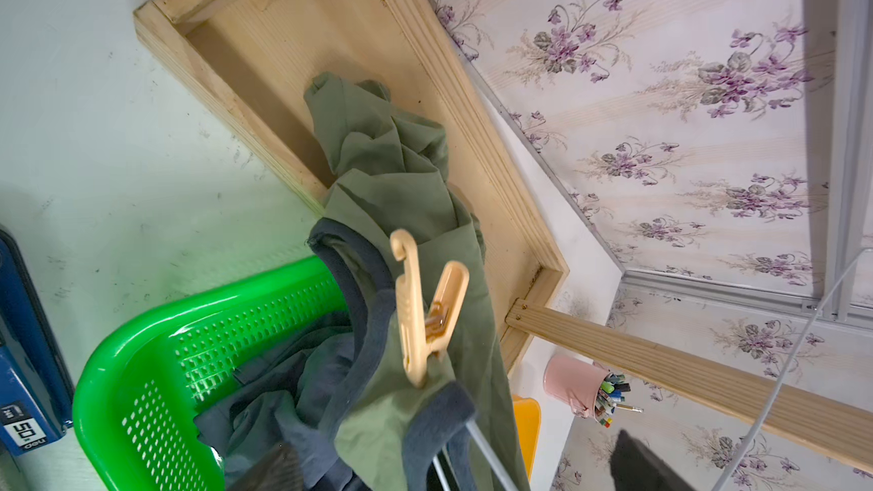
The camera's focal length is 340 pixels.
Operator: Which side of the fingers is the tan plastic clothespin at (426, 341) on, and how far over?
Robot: 0.015 meters left
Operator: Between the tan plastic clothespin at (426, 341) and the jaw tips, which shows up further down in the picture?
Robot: the jaw tips
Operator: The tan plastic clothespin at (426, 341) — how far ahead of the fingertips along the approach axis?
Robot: about 0.063 meters
